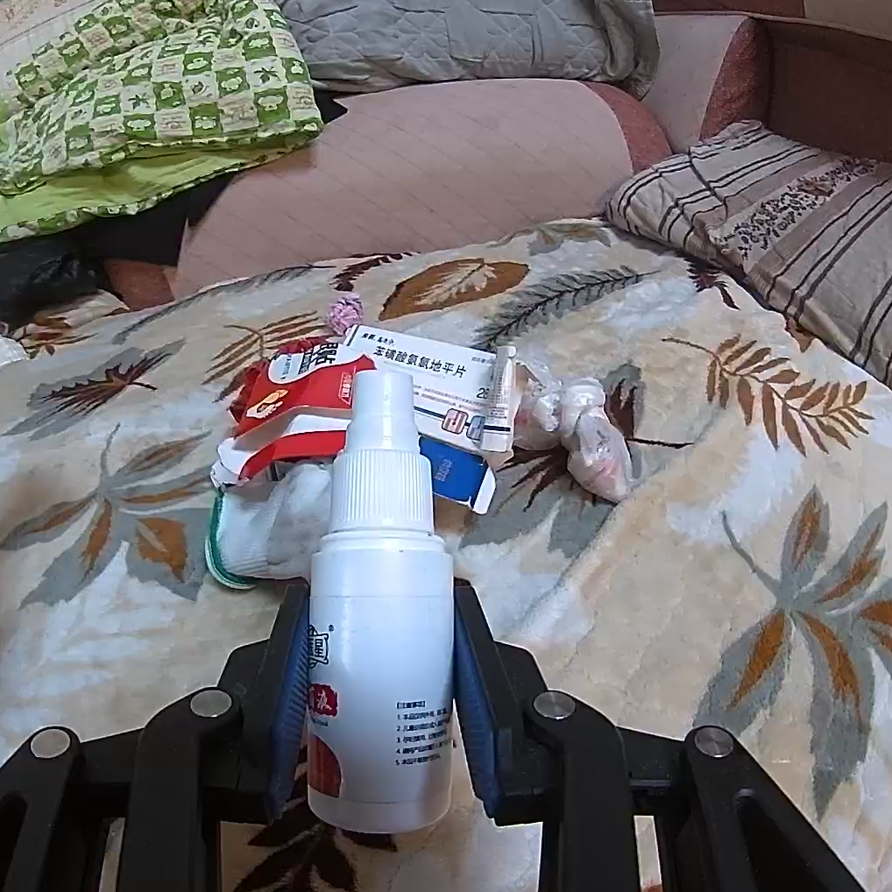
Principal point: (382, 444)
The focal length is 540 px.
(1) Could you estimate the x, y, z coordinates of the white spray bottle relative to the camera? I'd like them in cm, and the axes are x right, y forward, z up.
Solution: (0.1, 9.6, -3.1)
